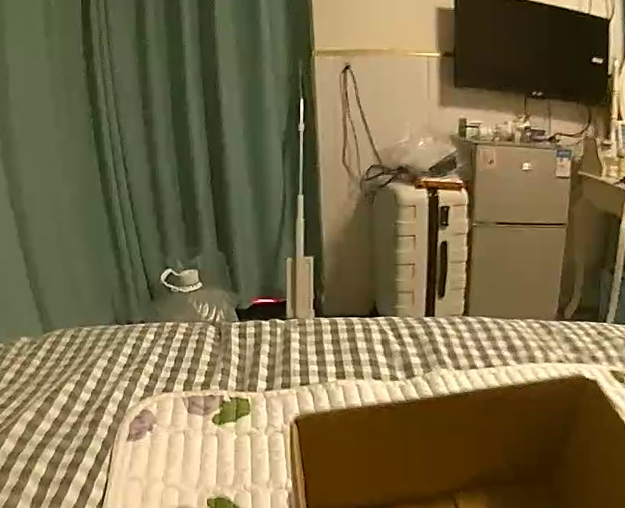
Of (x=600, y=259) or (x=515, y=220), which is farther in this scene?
(x=600, y=259)

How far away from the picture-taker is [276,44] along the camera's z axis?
6.736 ft

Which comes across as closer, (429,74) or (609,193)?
(609,193)

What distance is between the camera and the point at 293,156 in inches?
85.19

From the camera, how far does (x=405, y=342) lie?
1.839 ft

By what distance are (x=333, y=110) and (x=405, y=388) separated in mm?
1748

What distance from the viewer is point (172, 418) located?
436 mm

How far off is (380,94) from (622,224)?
1073 mm

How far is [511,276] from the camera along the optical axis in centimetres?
185.6

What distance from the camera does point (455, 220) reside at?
1763 millimetres

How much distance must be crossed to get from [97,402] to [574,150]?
2176 millimetres

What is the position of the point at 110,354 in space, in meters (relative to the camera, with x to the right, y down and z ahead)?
(-0.219, 0.101, 0.522)

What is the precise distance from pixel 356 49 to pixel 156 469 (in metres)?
1.948

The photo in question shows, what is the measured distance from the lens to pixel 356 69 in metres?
2.029

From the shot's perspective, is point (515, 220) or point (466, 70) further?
point (466, 70)

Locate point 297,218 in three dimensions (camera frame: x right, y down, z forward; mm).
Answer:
(-62, -148, 2129)

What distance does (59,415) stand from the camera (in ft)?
1.307

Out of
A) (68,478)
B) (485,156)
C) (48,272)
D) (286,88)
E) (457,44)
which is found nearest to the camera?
(68,478)

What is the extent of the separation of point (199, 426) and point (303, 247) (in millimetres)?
1688

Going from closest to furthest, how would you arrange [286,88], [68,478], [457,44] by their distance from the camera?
[68,478], [457,44], [286,88]

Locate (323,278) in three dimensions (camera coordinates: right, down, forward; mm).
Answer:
(47, 108, 2252)

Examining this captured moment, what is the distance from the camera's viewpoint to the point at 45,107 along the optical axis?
1.574 meters

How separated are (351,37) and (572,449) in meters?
1.963
